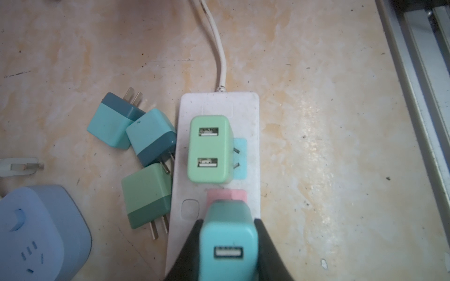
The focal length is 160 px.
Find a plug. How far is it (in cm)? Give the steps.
Pixel: (228, 243)
Edges: (199, 240), (258, 241)
Size in pixels = √((258 - 199)² + (241 - 240)²) = 59 px
Real size ≈ 2.5 cm
Depth = focal length · real size / size in pixels = 160 · 2.5 / 59 = 6.8 cm
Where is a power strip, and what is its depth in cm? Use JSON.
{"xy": [219, 104], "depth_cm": 15.0}
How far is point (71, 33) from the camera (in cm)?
22.5
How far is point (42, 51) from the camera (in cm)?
22.4
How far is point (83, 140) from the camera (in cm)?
19.2
